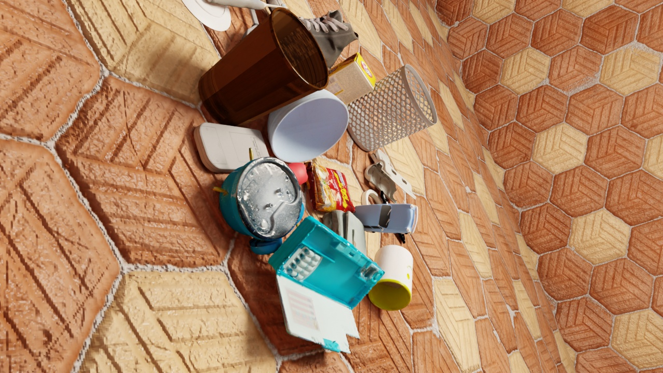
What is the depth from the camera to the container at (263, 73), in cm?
73.4
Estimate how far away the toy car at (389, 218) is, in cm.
93.0
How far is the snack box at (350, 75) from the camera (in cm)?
113.0
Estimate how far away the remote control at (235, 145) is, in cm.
73.3
